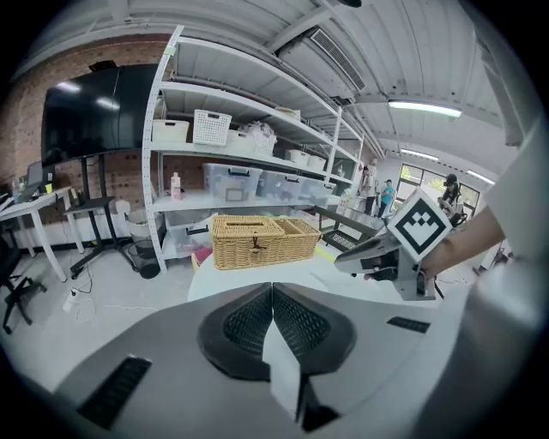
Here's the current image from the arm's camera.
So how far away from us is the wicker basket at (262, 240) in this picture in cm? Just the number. 30.3
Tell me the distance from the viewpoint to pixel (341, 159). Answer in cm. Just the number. 233.0
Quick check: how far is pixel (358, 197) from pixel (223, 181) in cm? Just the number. 334.5
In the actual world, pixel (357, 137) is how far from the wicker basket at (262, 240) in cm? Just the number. 267.5
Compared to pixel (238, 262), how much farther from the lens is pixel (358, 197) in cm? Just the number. 266.2
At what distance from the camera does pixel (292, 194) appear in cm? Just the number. 136.6
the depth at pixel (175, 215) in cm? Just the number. 100.4
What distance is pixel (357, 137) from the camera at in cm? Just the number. 183.1
